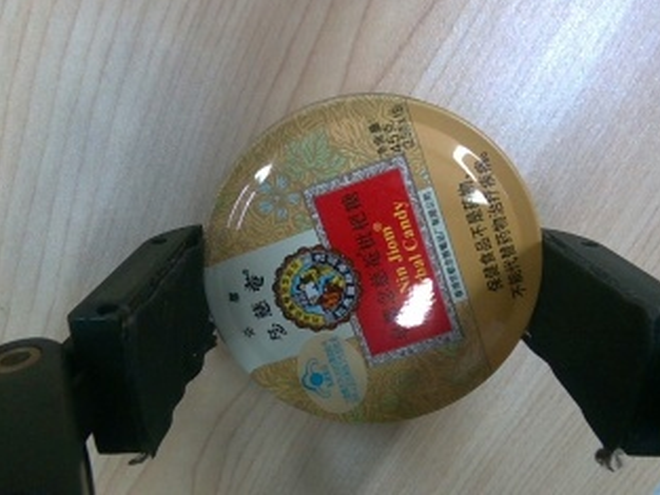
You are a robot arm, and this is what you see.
Is the round gold candy tin at (372, 272)'s width bigger than 3 centimeters?
yes

The round gold candy tin at (372, 272) is how far from the camera? Tell me briefly.
I'd say 8.6 centimeters.

